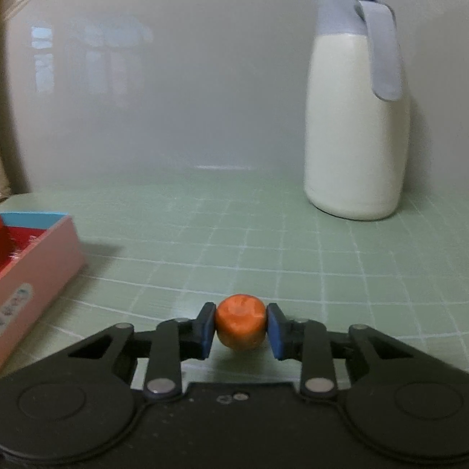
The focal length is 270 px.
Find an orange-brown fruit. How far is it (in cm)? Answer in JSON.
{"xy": [240, 316], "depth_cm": 12.5}
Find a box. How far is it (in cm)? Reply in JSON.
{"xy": [20, 258], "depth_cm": 16.3}
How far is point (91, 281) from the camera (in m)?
0.23
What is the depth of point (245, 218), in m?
0.31
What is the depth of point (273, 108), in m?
0.36
